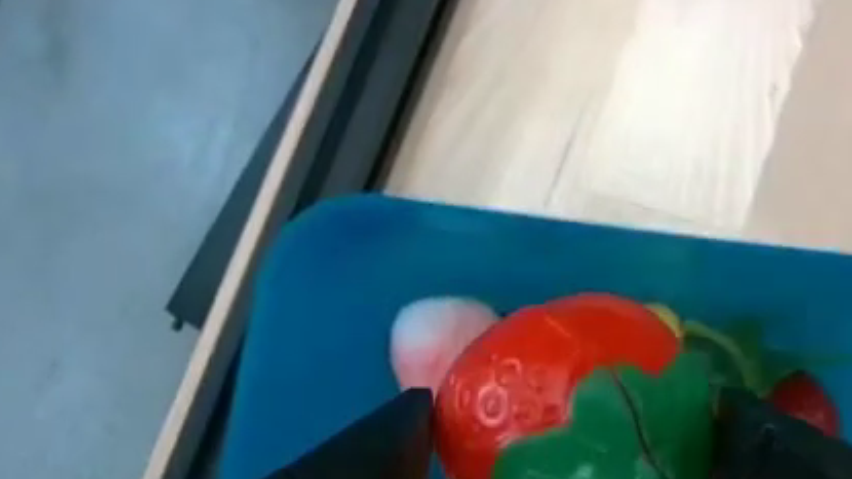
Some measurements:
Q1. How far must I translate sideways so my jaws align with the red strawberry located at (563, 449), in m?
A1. Left: 0.004 meters.

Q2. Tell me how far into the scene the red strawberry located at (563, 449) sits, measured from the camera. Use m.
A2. 0.092 meters.

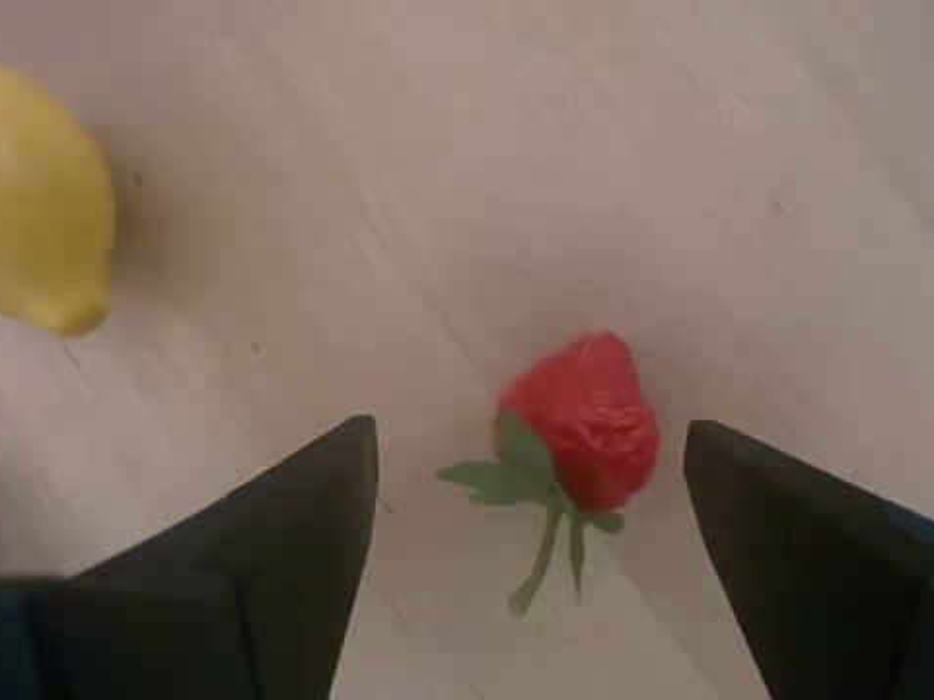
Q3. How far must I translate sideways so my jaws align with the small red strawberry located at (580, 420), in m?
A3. Right: 0.006 meters.

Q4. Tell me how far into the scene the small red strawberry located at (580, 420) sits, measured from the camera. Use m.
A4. 0.111 meters.

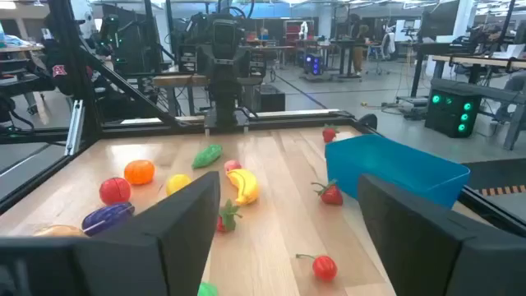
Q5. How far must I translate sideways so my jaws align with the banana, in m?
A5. Left: 0.043 meters.

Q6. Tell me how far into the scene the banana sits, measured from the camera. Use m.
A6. 0.434 meters.

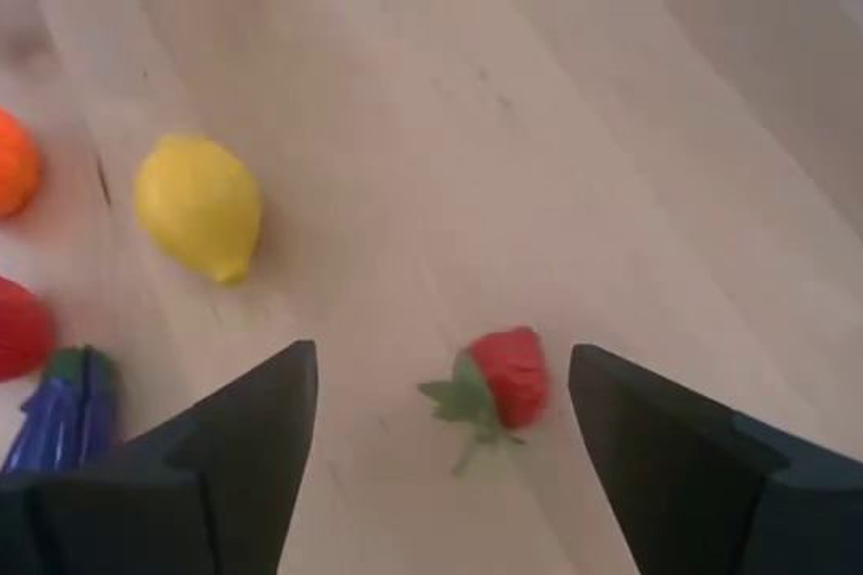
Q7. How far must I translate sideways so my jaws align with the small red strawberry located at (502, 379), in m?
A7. Right: 0.020 meters.

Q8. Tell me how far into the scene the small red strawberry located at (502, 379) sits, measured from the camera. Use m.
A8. 0.159 meters.

